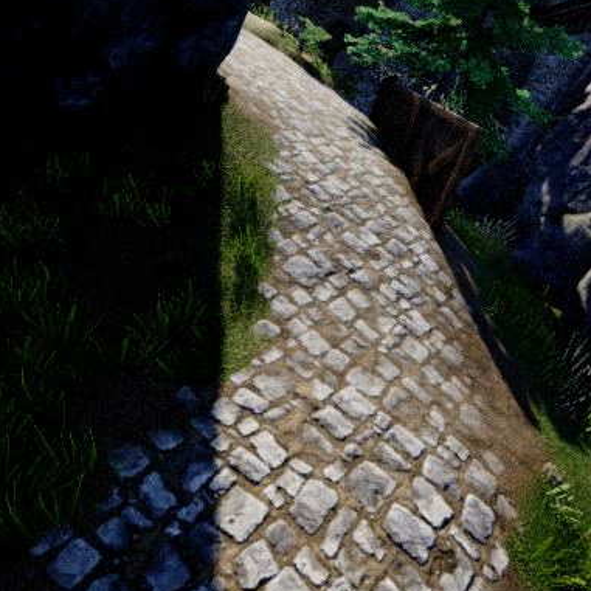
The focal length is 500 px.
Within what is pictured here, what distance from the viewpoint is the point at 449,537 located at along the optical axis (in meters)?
4.31

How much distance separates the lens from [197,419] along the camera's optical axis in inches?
188

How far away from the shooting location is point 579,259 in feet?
34.2

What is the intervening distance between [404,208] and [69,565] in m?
6.71

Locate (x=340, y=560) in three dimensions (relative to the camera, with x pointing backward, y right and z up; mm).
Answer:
(-4022, 378, -1951)

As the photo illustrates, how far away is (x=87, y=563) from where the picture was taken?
12.2 ft

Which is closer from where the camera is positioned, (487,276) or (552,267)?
(487,276)

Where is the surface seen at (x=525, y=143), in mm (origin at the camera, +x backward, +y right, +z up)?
(-15110, 7663, 5052)

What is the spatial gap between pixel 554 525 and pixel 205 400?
3553mm

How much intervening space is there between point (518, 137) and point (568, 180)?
4938mm

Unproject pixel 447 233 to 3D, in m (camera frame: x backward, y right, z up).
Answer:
(-9.22, 2.97, 1.21)

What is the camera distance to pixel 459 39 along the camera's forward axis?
11.9 metres

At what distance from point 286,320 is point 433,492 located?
2.39m

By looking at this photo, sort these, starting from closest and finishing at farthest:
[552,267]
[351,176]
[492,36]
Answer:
1. [351,176]
2. [552,267]
3. [492,36]

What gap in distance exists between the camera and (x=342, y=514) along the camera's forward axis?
4286 mm

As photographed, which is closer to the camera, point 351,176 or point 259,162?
point 259,162

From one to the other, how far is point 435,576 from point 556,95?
16.7m

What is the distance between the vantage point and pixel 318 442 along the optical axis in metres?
4.77

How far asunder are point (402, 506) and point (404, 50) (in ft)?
36.7

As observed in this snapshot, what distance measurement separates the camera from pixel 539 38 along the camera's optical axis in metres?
9.96

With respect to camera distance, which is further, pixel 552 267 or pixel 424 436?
pixel 552 267

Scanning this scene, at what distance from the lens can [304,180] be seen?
7.91m

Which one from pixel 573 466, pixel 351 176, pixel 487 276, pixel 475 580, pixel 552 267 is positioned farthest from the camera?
pixel 552 267
